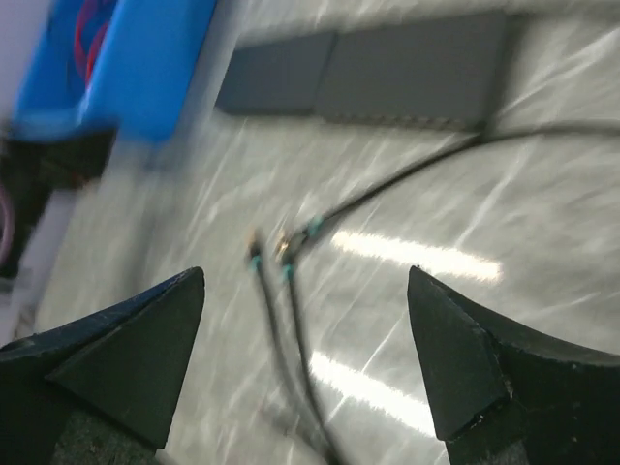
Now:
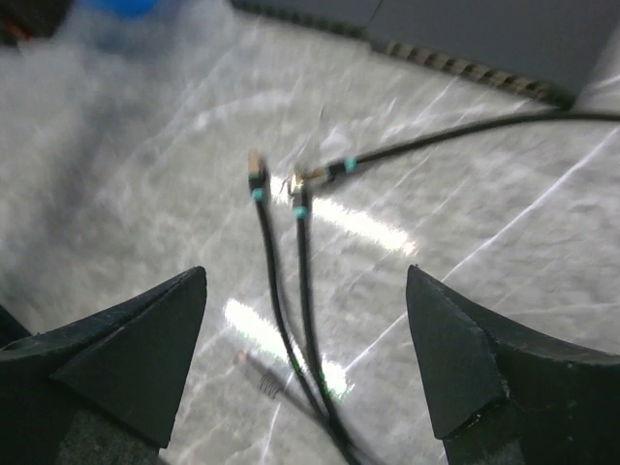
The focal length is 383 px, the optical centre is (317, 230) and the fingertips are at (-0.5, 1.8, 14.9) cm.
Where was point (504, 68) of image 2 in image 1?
[421, 113]
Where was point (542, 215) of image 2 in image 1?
[482, 233]
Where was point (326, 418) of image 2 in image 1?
[328, 449]
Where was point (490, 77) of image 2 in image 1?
[417, 122]
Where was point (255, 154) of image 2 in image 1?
[252, 228]
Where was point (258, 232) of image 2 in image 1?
[260, 294]
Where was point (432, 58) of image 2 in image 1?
[369, 118]
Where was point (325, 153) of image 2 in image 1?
[303, 215]
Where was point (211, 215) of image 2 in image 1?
[229, 284]
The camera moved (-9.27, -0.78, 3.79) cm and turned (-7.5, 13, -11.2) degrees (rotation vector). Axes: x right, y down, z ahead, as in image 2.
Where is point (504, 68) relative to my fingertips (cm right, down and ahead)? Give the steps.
Same point in image 1: (421, 113)
Lens distortion: small
With the camera's turn undone = (421, 113) rotated by (7.5, -13, 11.2) degrees = (360, 77)
Disparity in x = 360 - 504 = -144 px
Pixels from centre = 360 - 317 = 43 px
Depth = (focal length * move right - pixels from centre * move ahead) / disparity = (383 * (-9.27) - 43 * 3.79) / (-144) = (-3550.41 - 162.97) / (-144) = -3713.38 / (-144) = 25.8 cm
Right of the camera: about 12.8 cm
Down from the camera: about -11.1 cm
Offset = (right, down, depth) - fingertips = (12.8, -11.1, 25.8) - (-0.5, 1.8, 14.9) = (13.3, -12.9, 10.9) cm
Between the fingers? no
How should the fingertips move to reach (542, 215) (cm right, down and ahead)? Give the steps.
Same point in image 1: (482, 233)
Lens distortion: small
With the camera's turn undone = (482, 233) rotated by (7.5, -13, 11.2) degrees = (389, 206)
Disparity in x = 389 - 542 = -153 px
Pixels from centre = 389 - 317 = 72 px
Depth = (focal length * move right - pixels from centre * move ahead) / disparity = (383 * (-9.27) - 72 * 3.79) / (-153) = (-3550.41 - 272.88) / (-153) = -3823.29 / (-153) = 25.0 cm
Right of the camera: about 14.9 cm
Down from the camera: about -1.0 cm
Offset = (right, down, depth) - fingertips = (14.9, -1.0, 25.0) - (-0.5, 1.8, 14.9) = (15.4, -2.8, 10.1) cm
Between the fingers? no
